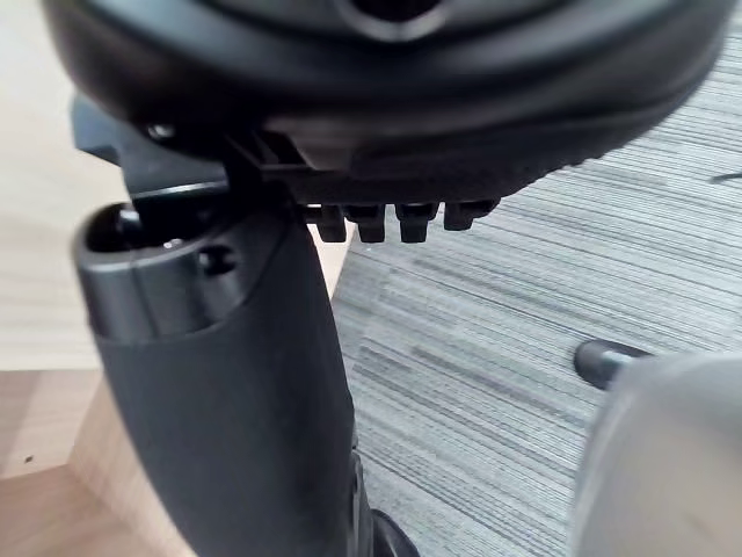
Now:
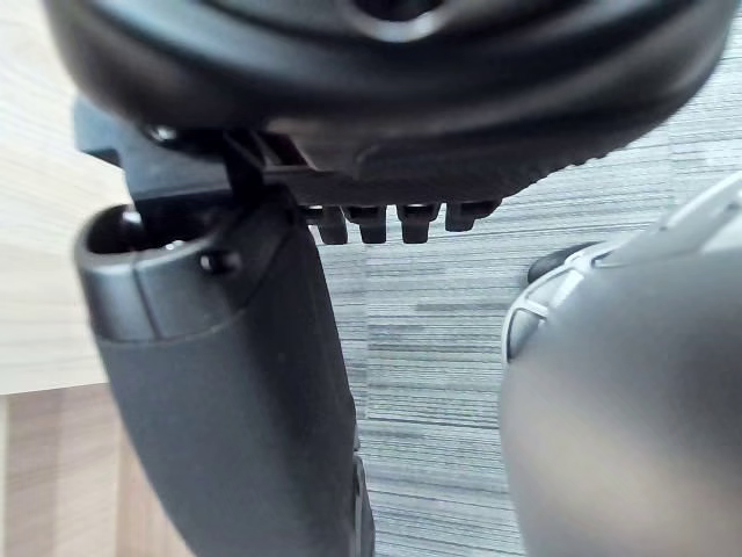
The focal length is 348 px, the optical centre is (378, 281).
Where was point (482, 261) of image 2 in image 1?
[495, 334]
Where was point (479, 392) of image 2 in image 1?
[438, 458]
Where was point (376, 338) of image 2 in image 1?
[364, 361]
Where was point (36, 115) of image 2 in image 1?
hidden
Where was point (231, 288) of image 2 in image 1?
on the gripper
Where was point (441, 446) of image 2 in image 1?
[382, 489]
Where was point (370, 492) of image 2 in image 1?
hidden
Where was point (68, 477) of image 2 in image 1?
[57, 372]
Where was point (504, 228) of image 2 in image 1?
[532, 310]
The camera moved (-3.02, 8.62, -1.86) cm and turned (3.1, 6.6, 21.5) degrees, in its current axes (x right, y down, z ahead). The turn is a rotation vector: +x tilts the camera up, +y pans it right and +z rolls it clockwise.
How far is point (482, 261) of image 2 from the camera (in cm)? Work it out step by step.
In image 1: (495, 334)
Lens distortion: small
Corrected for the turn = (495, 334) rotated by (-3.1, -6.6, -21.5) degrees = (468, 313)
Disparity in y = 313 − 261 = 52 px
Pixels from centre = 313 − 281 = 32 px
Depth = (focal length × move down − pixels from centre × move ahead) / disparity = (348 × 8.62 − 32 × (-1.86)) / 52 = (2999.76 − (-59.52)) / 52 = 3059.28 / 52 = 58.8 cm
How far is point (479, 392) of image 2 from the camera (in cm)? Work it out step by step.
In image 1: (438, 458)
Lens distortion: small
Corrected for the turn = (438, 458) rotated by (-3.1, -6.6, -21.5) degrees = (463, 450)
Disparity in y = 450 − 392 = 58 px
Pixels from centre = 450 − 281 = 169 px
Depth = (focal length × move down − pixels from centre × move ahead) / disparity = (348 × 8.62 − 169 × (-1.86)) / 58 = (2999.76 − (-314.34)) / 58 = 3314.1 / 58 = 57.1 cm
